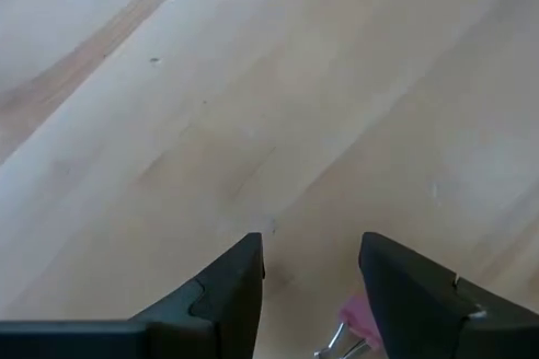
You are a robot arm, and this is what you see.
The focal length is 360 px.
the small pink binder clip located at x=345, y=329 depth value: 10.4 cm
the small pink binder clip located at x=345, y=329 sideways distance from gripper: 0.7 cm right
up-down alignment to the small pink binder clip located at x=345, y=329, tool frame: 1.9 cm down
